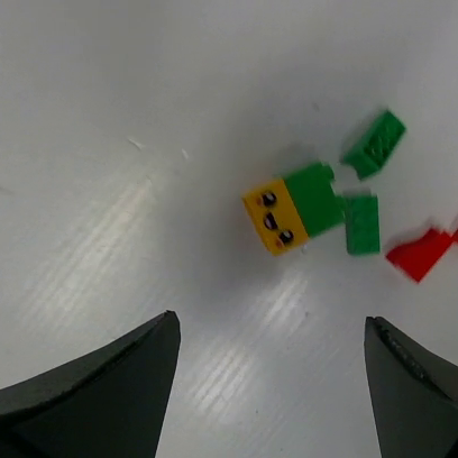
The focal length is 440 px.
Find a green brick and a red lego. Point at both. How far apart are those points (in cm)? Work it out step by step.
Green brick: at (371, 154), depth ≈ 21.9 cm
Red lego: at (415, 257), depth ≈ 23.8 cm
Gap across the image ≈ 5.8 cm
Depth gap = 23.8 - 21.9 = 1.9 cm
Distance = √(gap across the image² + depth gap²) = √(5.8² + 1.9²) = 6.1 cm
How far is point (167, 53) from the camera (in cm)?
20.7
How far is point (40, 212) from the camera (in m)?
0.21
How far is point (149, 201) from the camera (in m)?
0.22
